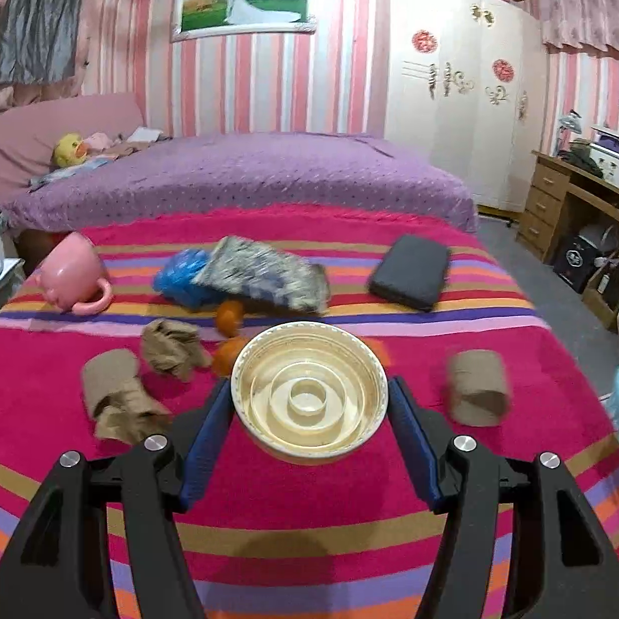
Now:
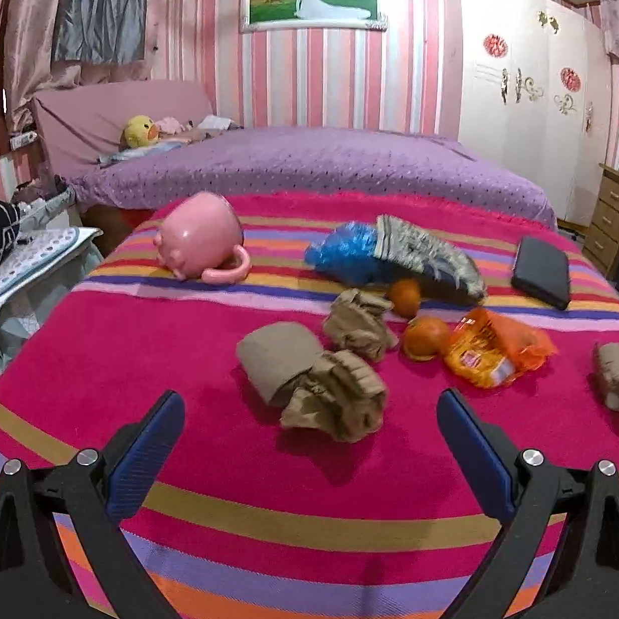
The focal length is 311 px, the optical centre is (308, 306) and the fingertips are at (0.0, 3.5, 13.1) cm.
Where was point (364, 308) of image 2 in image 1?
[169, 335]
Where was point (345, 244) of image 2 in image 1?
[175, 273]
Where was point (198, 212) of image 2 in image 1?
[70, 251]
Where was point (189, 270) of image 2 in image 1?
[65, 304]
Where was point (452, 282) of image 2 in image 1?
[271, 300]
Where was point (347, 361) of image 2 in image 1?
[126, 385]
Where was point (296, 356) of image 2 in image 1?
[112, 380]
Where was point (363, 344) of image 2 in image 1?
[169, 366]
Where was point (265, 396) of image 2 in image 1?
[89, 413]
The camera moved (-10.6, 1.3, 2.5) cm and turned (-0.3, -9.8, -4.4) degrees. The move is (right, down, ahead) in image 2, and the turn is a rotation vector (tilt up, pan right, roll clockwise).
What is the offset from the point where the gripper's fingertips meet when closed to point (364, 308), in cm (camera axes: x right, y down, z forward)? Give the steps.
Match in image 1: (169, 335)
Lens distortion: too large to triangulate
Depth by eye ≈ 21.0 cm
Right of the camera = (x - centre x) · depth / focal length = (364 - 308) · 21.0 / 311 = 3.8 cm
Down from the camera = (y - centre y) · depth / focal length = (308 - 306) · 21.0 / 311 = 0.1 cm
Offset = (right, down, depth) - fingertips = (3.8, 0.1, 21.0) - (0.0, 3.5, 13.1) = (3.8, -3.4, 7.9) cm
Between the fingers? no
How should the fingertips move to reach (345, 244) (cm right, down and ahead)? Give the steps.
Match in image 1: (175, 273)
Lens distortion: too large to triangulate
Depth by eye ≈ 26.3 cm
Right of the camera = (x - centre x) · depth / focal length = (345 - 308) · 26.3 / 311 = 3.1 cm
Down from the camera = (y - centre y) · depth / focal length = (244 - 306) · 26.3 / 311 = -5.2 cm
Offset = (right, down, depth) - fingertips = (3.1, -5.2, 26.3) - (0.0, 3.5, 13.1) = (3.1, -8.7, 13.2) cm
Between the fingers? no
